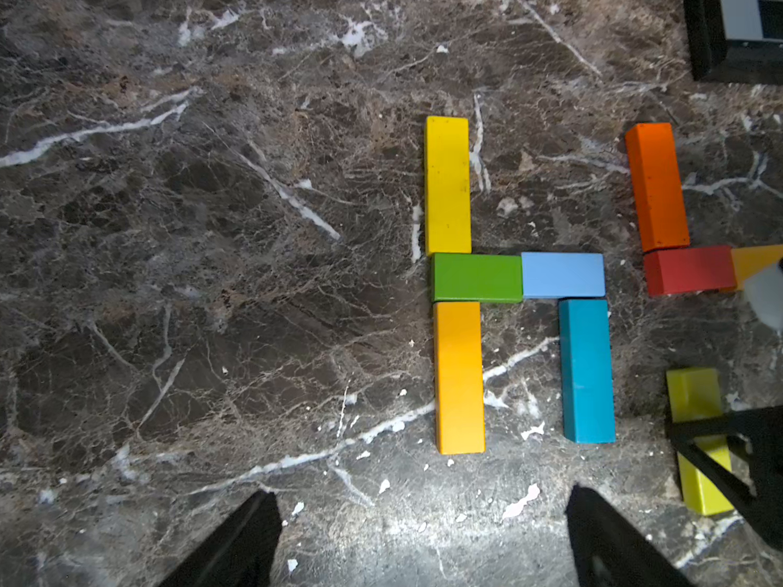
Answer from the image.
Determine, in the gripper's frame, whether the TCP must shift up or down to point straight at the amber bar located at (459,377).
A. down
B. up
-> A
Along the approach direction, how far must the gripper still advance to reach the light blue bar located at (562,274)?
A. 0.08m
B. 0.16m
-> B
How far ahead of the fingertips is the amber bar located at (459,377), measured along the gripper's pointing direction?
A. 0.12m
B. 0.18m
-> A
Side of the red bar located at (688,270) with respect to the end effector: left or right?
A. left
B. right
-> B
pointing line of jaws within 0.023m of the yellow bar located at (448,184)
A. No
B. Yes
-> A
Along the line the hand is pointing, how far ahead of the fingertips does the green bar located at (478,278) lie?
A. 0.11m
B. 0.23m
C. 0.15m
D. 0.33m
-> C
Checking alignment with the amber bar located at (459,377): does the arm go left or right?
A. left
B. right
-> B
